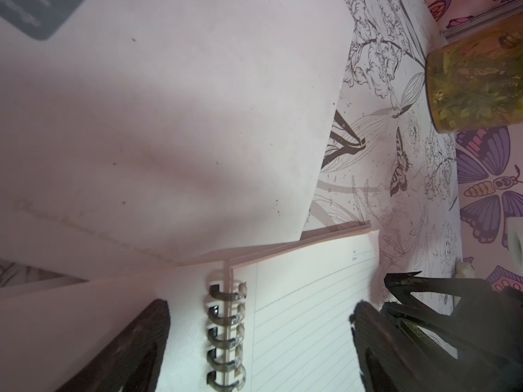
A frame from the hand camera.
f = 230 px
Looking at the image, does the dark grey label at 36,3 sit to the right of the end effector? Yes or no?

No

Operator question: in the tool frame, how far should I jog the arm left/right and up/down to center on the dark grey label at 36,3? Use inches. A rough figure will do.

3 in left, 4 in up

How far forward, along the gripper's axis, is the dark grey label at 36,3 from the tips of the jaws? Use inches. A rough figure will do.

1 in

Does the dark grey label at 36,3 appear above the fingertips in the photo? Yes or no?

Yes

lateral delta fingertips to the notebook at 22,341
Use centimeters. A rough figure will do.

7 cm left

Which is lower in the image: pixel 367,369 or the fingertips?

Pixel 367,369

